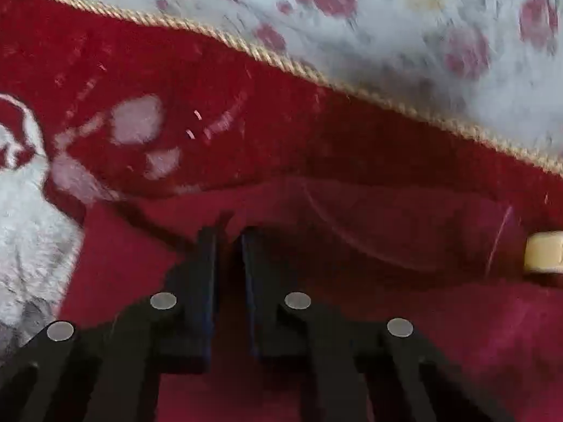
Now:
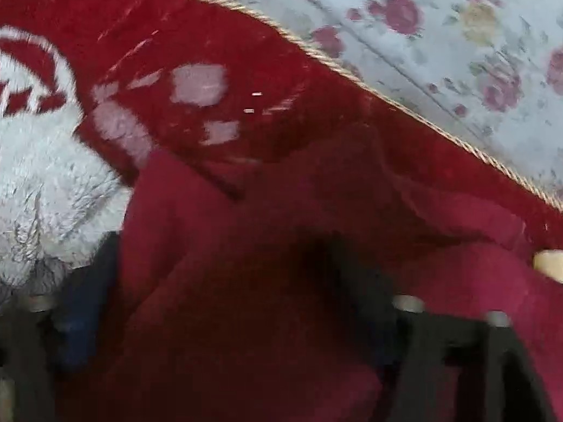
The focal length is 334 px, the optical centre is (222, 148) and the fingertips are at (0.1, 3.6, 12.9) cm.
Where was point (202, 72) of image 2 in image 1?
[141, 105]
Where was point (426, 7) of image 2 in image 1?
out of view
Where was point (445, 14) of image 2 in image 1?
out of view
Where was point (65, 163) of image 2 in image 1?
[34, 217]
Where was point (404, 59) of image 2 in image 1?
[350, 43]
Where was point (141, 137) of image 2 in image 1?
[89, 184]
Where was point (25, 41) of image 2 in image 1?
out of view
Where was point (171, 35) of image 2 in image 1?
[117, 67]
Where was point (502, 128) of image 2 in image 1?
[477, 98]
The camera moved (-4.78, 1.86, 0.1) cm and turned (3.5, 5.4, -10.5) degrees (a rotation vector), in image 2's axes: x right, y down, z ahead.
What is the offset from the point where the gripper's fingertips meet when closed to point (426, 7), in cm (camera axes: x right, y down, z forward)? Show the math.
Same point in image 1: out of view, so can't triangulate
Depth: about 14.8 cm
Right of the camera: about 11.4 cm
Down from the camera: about -7.9 cm
Offset = (right, down, depth) - fingertips = (11.4, -7.9, 14.8) - (0.1, 3.6, 12.9) = (11.3, -11.5, 1.9) cm
If I closed now, would that point be between the fingertips? no
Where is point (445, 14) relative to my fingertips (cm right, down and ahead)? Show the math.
Same point in image 1: out of view, so can't triangulate
Depth: about 14.4 cm
Right of the camera: about 12.4 cm
Down from the camera: about -7.4 cm
Offset = (right, down, depth) - fingertips = (12.4, -7.4, 14.4) - (0.1, 3.6, 12.9) = (12.3, -11.0, 1.5) cm
If I closed now, would that point be between the fingertips? no
